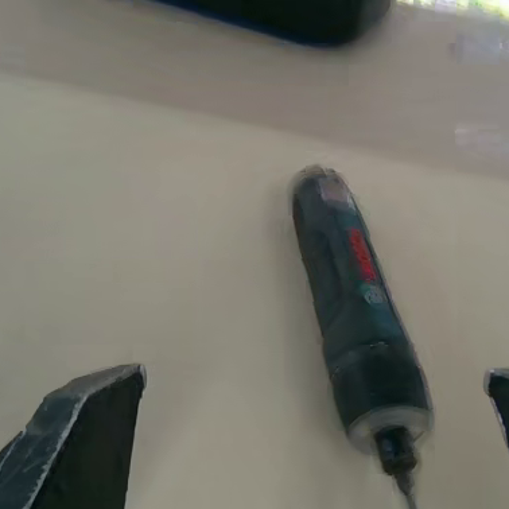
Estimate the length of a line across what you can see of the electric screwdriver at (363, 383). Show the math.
Real span ~ 3.6 cm
Edges: (332, 392), (422, 369)
Span in pixels = sqrt((422 - 332)**2 + (392 - 369)**2) = 93 px
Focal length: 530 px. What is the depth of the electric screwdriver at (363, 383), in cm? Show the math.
Distance = focal length * real span / span in pixels = 530 * 3.6 / 93 = 20.5 cm
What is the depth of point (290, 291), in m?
0.26
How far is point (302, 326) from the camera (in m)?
0.25
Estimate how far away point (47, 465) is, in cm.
6.4
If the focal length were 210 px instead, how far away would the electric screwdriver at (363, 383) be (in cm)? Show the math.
Distance = focal length * real span / span in pixels = 210 * 3.6 / 93 = 8.1 cm
